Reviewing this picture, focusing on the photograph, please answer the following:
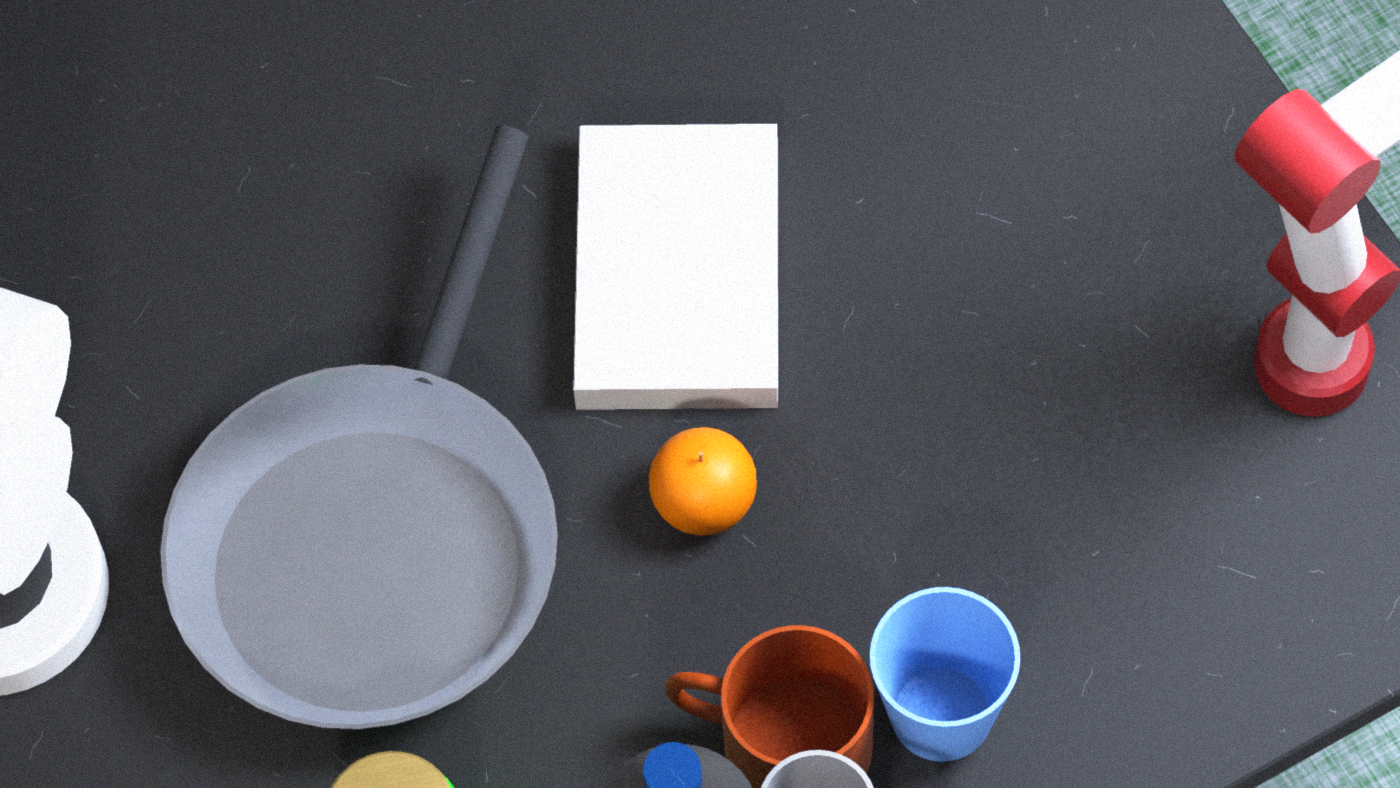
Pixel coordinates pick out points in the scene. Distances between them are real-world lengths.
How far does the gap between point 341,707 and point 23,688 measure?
194 mm

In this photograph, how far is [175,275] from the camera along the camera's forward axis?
101.74 inches

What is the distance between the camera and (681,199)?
100.87 inches

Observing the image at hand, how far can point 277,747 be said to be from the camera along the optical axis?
2442 mm

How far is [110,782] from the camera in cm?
243.6

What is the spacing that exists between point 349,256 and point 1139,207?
0.50 metres

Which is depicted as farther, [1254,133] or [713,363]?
[713,363]

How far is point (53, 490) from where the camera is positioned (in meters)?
2.35

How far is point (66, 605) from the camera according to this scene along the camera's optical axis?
2.45 metres

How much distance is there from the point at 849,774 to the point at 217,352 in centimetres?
51.6

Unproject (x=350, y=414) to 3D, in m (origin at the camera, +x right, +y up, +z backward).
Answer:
(-0.217, -0.013, -2.519)

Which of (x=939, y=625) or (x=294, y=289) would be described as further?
(x=294, y=289)

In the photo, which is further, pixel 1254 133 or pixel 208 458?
pixel 208 458

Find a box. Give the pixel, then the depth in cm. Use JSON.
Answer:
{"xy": [677, 267], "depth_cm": 254.1}

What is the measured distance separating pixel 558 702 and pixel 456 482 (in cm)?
15.9

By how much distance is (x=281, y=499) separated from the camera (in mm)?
2509

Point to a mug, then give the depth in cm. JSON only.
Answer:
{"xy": [786, 700], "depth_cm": 244.1}

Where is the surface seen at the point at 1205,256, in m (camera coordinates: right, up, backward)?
(0.319, 0.087, -2.567)

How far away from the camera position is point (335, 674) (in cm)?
245.7
